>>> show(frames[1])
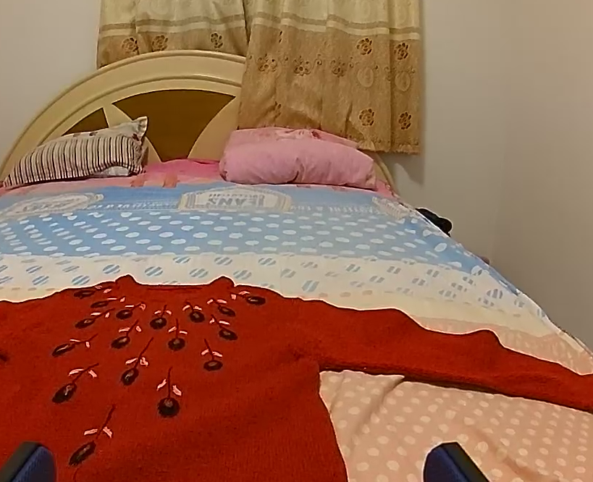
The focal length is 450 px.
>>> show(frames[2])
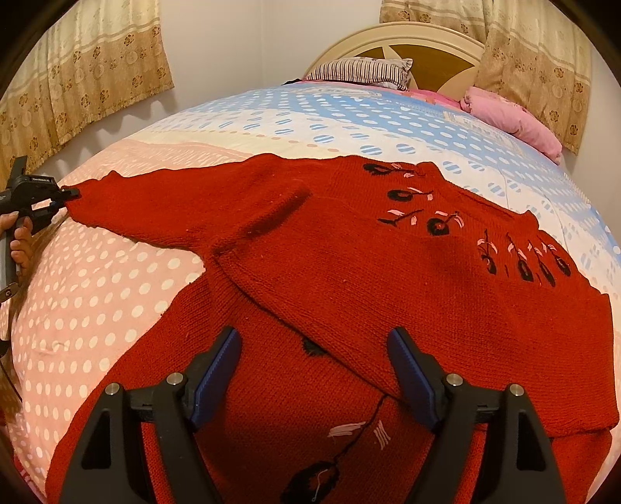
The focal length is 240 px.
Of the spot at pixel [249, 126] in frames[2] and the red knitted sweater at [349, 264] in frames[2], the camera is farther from the spot at pixel [249, 126] in frames[2].
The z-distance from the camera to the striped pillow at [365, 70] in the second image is 3 ft.
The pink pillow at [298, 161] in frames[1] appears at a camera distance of 5 ft.
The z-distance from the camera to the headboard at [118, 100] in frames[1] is 6 ft.
